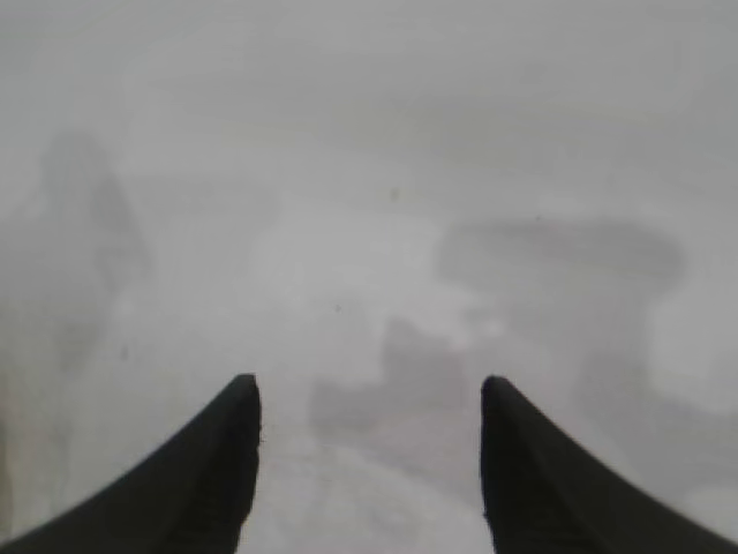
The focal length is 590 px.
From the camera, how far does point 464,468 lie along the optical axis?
0.212 metres

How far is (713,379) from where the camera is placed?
19.1 cm

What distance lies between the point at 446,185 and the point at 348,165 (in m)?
0.041

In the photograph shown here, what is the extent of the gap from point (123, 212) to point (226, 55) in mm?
83

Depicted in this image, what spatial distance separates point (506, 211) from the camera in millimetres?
216

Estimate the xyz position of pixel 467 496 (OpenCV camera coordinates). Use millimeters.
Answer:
(34, 82, 211)

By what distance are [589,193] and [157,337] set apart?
0.183m

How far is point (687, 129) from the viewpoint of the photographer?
20.0 cm

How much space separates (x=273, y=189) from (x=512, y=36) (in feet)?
0.361

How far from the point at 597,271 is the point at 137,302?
0.619 feet

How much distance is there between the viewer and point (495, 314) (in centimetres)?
21.3

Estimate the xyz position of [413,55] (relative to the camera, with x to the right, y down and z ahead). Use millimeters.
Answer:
(16, -82, 233)

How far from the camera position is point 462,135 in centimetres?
22.3

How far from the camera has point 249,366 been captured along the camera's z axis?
0.789 ft

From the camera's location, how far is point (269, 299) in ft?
0.790

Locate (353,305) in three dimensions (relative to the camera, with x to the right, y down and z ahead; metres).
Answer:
(-0.007, 0.016, 0.230)

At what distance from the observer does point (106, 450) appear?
0.256 m

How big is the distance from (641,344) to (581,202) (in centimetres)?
5.2
